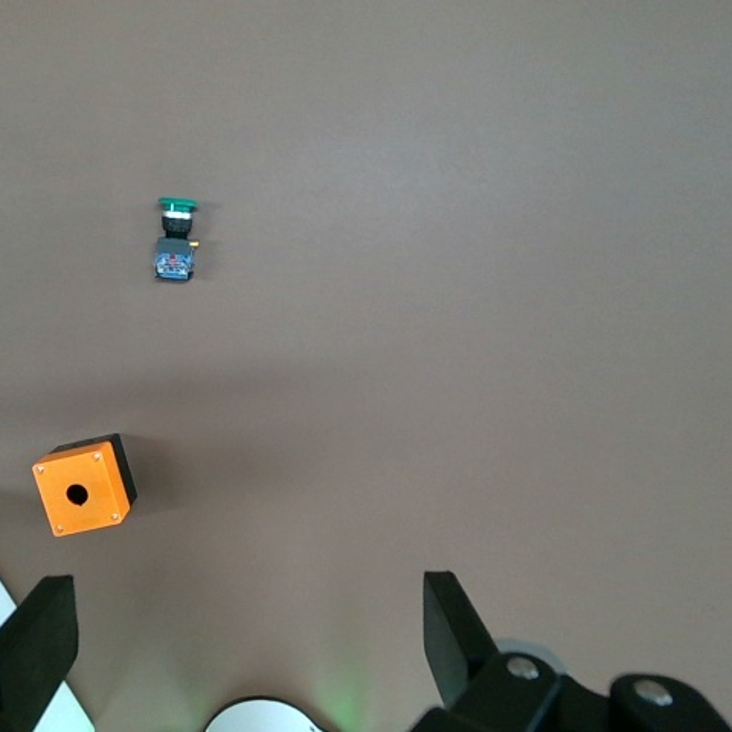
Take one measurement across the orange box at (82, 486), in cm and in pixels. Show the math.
True size: about 8.7 cm
Edges: (42, 498), (128, 473)
Apparent size = sqrt((128 - 42)^2 + (498 - 473)^2) = 90 px
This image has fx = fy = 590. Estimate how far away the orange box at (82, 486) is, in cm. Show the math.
Depth = focal length * true size / apparent size = 590 * 8.7 / 90 = 57.0 cm
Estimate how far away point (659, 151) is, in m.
0.578
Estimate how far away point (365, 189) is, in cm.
58.7
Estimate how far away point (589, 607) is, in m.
0.670
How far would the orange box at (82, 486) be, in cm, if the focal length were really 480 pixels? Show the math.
Depth = focal length * true size / apparent size = 480 * 8.7 / 90 = 46.4 cm
